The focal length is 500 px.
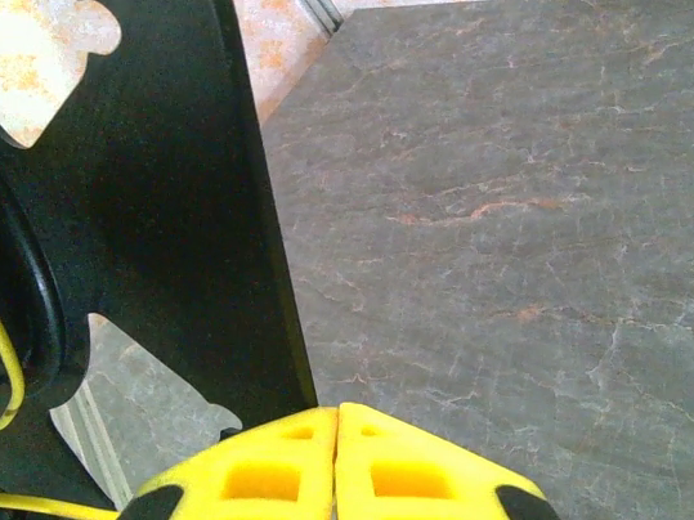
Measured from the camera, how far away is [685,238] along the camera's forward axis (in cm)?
34.4

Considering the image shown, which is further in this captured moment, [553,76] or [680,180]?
[553,76]

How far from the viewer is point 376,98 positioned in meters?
0.64

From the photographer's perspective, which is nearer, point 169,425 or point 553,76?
point 553,76

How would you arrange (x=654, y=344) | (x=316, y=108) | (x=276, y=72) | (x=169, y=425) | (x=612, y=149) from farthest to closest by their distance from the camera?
(x=276, y=72), (x=316, y=108), (x=169, y=425), (x=612, y=149), (x=654, y=344)

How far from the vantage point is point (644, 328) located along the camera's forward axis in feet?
1.08

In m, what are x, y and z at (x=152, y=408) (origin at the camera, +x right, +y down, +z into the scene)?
(-0.223, 0.170, 0.577)

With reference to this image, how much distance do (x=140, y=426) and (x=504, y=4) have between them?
65.4 cm

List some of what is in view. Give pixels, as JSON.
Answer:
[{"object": "black flange", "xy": [165, 193]}]

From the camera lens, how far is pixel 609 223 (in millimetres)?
380

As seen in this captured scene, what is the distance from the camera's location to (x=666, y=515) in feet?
0.92

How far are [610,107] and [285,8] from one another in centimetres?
59.2

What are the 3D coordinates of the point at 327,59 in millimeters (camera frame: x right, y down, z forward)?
(-31, -314, 777)

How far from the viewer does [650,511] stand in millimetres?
283

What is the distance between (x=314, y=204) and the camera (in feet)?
1.98

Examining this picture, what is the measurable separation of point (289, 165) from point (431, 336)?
0.36m

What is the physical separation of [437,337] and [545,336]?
0.280 ft

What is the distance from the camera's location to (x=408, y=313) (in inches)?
17.43
